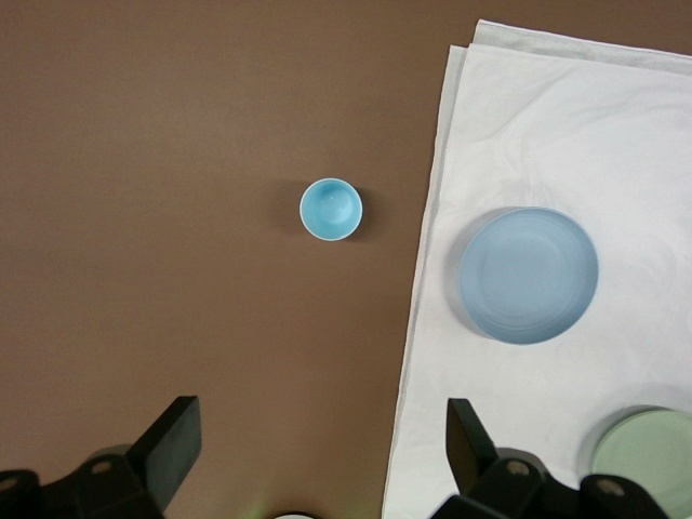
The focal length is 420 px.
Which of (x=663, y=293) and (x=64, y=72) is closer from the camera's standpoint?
(x=64, y=72)

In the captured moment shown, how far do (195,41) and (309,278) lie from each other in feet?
1.17

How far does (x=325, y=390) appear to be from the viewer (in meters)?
0.64

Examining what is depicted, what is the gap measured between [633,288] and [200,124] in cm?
66.1

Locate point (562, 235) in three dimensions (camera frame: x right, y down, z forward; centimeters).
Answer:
(30.0, -4.1, 58.7)

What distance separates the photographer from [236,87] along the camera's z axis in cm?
56.6

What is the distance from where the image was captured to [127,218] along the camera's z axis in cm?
59.9

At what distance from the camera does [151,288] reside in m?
0.62

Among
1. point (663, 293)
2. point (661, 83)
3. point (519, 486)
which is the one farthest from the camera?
point (663, 293)

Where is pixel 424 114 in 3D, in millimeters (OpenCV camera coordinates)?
(102, -204, 569)

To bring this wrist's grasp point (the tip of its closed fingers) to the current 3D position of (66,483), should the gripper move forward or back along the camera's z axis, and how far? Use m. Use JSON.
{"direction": "back", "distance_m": 0.060}

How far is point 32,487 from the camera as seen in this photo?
100 mm

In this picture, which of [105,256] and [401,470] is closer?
[105,256]

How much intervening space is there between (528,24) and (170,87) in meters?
0.48

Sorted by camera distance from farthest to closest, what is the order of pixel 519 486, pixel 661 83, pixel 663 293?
1. pixel 663 293
2. pixel 661 83
3. pixel 519 486

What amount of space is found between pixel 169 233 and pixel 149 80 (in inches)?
8.20

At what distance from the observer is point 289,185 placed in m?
0.59

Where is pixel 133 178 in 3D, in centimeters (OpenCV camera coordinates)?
(-30.5, -12.1, 58.9)

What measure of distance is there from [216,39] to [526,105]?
42.4 centimetres

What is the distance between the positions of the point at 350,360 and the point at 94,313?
392mm

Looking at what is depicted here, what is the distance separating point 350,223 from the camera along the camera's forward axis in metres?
0.58

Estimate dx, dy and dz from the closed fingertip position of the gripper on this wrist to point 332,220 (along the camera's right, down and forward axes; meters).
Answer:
(-0.013, -0.124, 0.426)

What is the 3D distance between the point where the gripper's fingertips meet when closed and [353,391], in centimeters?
49.8

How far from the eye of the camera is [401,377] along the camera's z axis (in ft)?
2.10

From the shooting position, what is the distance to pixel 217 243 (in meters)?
0.60

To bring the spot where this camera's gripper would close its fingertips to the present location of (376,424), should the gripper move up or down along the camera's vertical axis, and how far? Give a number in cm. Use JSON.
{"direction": "down", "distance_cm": 18.8}
